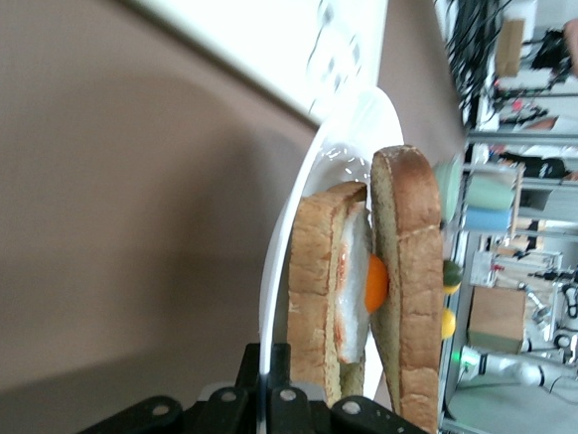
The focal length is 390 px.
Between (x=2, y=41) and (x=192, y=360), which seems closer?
(x=2, y=41)

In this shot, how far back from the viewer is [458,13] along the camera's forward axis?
85.8cm

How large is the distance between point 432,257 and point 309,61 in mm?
199

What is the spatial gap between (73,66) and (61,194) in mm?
50

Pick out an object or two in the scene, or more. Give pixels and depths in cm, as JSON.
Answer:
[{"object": "top slice", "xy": [407, 275], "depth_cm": 16.8}]

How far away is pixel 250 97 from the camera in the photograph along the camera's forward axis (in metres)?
0.248

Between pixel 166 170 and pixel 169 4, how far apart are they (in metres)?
0.078

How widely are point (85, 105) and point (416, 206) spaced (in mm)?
144

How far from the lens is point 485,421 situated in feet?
5.978

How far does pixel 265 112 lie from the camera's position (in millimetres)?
264

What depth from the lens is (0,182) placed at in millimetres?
132

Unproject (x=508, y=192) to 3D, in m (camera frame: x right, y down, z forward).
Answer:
(0.557, -0.063, 0.966)

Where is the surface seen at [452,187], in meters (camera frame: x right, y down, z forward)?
(0.305, -0.056, 0.716)

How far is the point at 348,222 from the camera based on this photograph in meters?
0.181

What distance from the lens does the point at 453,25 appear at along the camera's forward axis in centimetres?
84.1

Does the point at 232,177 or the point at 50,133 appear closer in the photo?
the point at 50,133

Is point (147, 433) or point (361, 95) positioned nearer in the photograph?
point (147, 433)

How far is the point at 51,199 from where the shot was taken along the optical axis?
14.7cm
